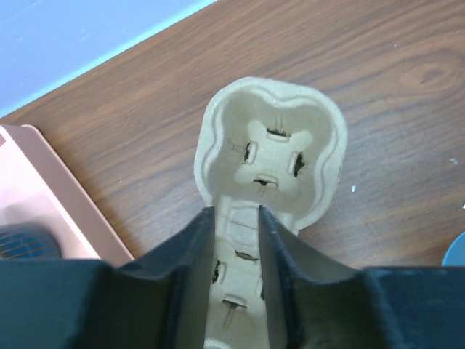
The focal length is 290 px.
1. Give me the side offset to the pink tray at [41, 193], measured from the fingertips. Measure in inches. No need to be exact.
8 inches left
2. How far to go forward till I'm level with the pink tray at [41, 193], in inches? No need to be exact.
4 inches
